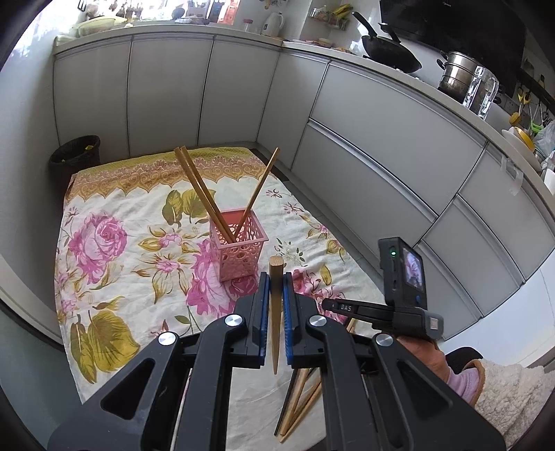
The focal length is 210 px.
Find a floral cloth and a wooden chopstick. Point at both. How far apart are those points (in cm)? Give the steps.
Floral cloth: at (135, 271), depth ≈ 31.1 cm
Wooden chopstick: at (276, 152), depth ≈ 34.2 cm
Difference in the image plane ≈ 32.0 cm
Depth difference = 34.2 - 31.1 = 3.1 cm
Straight-line distance = sqrt(difference in the image plane^2 + depth difference^2) = sqrt(32.0^2 + 3.1^2) = 32.1 cm
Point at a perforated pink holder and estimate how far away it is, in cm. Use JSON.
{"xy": [236, 260], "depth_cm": 32.9}
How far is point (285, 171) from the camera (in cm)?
122.7
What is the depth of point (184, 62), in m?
0.712
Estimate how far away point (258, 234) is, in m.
0.332
